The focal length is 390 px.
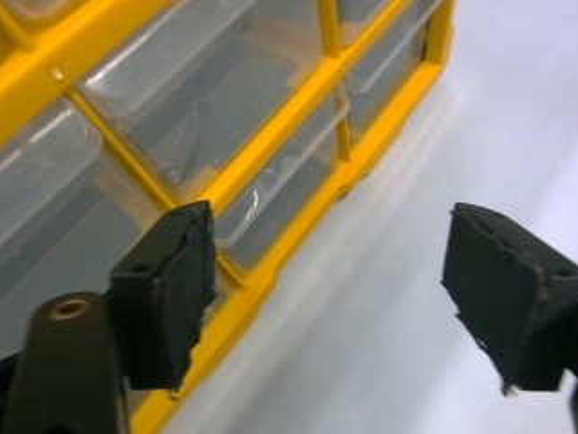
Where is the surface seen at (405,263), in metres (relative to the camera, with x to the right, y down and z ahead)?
(0.082, 0.033, 0.276)

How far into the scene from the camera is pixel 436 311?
0.842 feet

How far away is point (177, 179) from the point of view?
0.557ft

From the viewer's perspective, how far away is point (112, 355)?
60 mm

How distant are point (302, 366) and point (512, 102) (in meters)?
0.271

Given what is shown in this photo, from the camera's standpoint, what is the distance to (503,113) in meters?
0.319

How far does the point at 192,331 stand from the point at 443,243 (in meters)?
0.232

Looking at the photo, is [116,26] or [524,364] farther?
[116,26]

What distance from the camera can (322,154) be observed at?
266 mm

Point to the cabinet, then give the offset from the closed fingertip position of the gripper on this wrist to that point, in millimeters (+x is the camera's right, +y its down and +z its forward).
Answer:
(11, 85), offset (-82, -41, -13)

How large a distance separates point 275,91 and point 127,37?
0.090 meters

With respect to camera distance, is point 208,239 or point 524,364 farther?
point 208,239

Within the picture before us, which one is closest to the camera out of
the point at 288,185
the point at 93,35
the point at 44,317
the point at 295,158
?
the point at 44,317

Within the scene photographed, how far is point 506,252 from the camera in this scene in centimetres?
7.7

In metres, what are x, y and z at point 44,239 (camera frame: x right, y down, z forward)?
(-0.086, 0.008, 0.138)

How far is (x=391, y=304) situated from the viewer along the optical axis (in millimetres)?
264

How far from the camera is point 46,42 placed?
0.341 ft

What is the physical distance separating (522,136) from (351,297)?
0.188m
